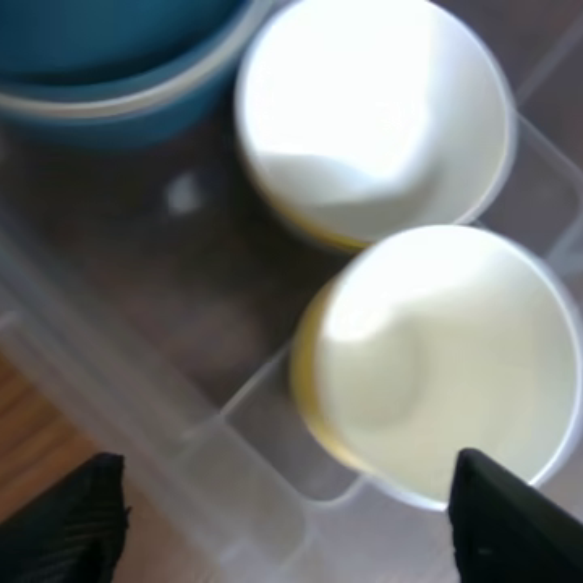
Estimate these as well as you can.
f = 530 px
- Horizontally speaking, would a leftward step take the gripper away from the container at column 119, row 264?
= No.
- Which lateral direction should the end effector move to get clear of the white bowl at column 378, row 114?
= left
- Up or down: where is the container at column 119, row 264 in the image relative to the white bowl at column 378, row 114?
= down
